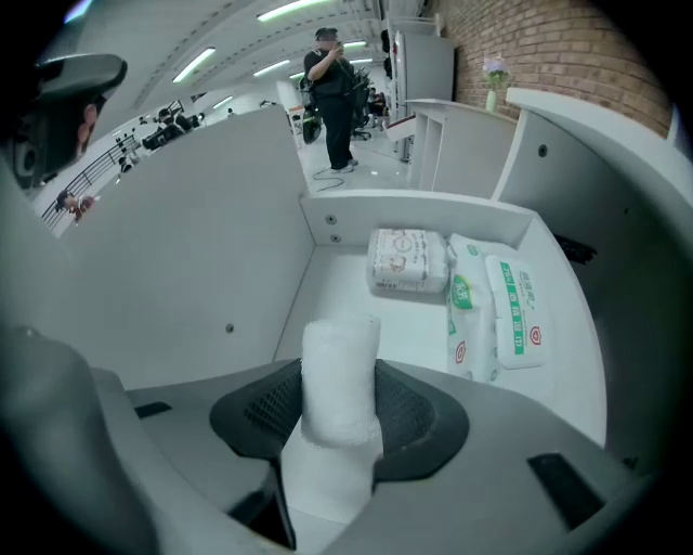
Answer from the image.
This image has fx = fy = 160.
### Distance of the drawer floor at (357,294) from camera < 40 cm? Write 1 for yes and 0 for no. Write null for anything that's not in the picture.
1

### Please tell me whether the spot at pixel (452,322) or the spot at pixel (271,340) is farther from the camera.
the spot at pixel (271,340)

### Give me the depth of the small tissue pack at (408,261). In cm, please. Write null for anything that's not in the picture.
15.6 cm

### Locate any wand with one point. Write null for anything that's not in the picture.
null

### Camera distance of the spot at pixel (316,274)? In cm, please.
21.5 cm

